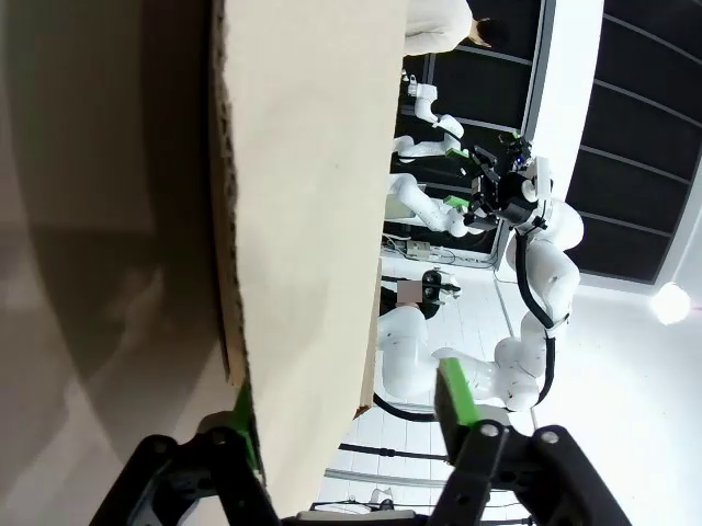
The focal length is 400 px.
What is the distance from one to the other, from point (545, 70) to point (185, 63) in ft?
15.360

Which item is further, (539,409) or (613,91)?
(613,91)

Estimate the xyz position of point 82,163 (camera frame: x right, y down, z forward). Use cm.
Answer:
(-8.9, -3.5, 10.8)

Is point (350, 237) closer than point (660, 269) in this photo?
Yes

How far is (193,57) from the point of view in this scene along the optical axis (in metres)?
0.165

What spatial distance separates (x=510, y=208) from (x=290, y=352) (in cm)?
61.9

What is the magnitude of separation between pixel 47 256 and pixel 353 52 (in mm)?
124

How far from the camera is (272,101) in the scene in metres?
0.094

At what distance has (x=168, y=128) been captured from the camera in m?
0.159

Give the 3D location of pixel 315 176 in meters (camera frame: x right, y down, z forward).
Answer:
(-0.012, -0.030, 0.128)

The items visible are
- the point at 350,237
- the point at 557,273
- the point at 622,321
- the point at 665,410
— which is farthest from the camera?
the point at 622,321

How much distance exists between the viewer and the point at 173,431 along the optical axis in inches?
7.68

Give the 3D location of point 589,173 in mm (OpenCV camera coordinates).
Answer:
(3026, -1207, 4309)

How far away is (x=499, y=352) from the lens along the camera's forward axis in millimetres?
1048

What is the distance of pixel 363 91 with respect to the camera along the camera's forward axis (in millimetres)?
145

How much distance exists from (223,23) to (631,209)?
5897mm

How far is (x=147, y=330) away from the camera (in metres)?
0.166

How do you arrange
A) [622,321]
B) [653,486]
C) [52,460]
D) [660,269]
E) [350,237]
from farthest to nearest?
[660,269], [622,321], [653,486], [350,237], [52,460]

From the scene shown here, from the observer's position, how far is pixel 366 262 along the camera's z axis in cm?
20.5

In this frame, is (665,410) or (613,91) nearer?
(665,410)

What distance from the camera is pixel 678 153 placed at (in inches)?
151.80

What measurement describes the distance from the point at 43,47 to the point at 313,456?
0.231 m

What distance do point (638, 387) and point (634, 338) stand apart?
87.7cm
